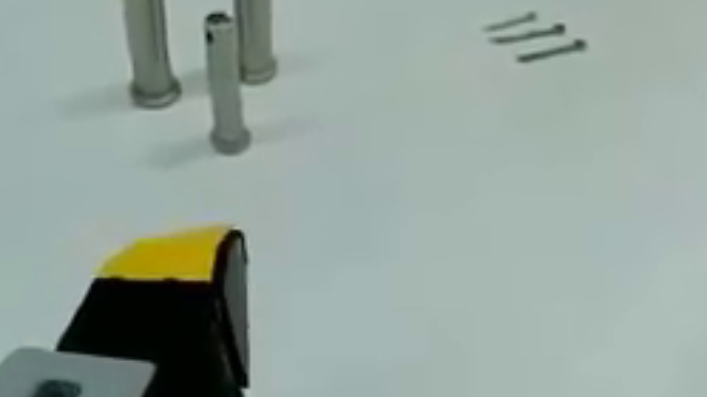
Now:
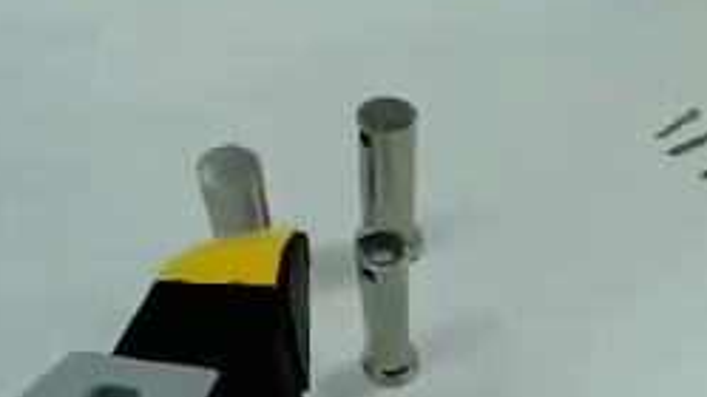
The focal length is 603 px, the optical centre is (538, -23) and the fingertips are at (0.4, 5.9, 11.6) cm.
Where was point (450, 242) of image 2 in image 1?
[298, 73]
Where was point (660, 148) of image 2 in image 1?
[488, 37]
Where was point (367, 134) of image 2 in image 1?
out of view
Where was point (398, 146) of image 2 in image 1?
out of view
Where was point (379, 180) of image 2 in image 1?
[243, 8]
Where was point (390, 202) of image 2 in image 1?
[250, 31]
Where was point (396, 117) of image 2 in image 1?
out of view
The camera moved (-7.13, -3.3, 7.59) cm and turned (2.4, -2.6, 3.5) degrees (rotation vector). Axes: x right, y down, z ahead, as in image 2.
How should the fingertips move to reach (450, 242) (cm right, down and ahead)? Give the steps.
Same point in image 1: (298, 73)
Lens distortion: too large to triangulate
Depth: about 21.6 cm
Right of the camera: about -3.4 cm
Down from the camera: about 10.3 cm
From the fingertips = (right, down, depth) - fingertips = (-3.4, 10.3, 21.6) - (0.4, 5.9, 11.6) = (-3.8, 4.4, 10.0) cm
If I closed now, would that point be between the fingertips? no
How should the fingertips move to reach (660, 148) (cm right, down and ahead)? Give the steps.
Same point in image 1: (488, 37)
Lens distortion: small
With the camera's turn undone = (488, 37) rotated by (-2.4, 2.6, -3.5) degrees = (520, 65)
Shift in x = 520 - 660 = -140 px
Pixels from centre = 520 - 538 = -18 px
Depth = (focal length * move right - pixels from centre * move ahead) / shift = (603 * (-7.13) - (-18) * 7.59) / (-140) = (-4299.39 - (-136.62)) / (-140) = -4162.77 / (-140) = 29.7 cm
Right of the camera: about 6.2 cm
Down from the camera: about 8.8 cm
From the fingertips = (right, down, depth) - fingertips = (6.2, 8.8, 29.7) - (0.4, 5.9, 11.6) = (5.8, 2.9, 18.1) cm
If I closed now, would that point be between the fingertips? no
